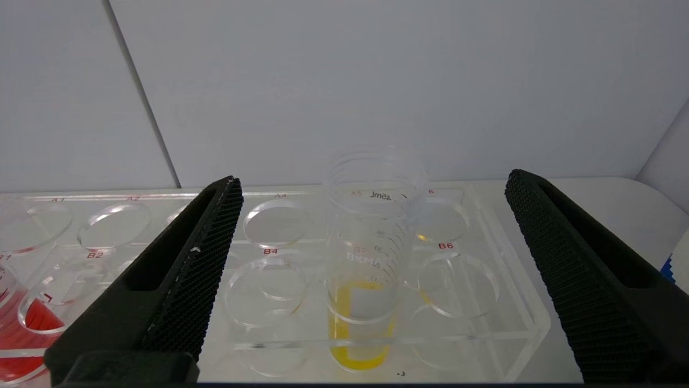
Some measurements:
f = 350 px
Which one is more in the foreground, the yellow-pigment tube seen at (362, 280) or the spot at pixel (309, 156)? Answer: yellow-pigment tube seen at (362, 280)
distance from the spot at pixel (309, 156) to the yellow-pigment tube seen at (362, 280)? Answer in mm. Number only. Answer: 183
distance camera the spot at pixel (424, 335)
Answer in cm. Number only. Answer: 18.0
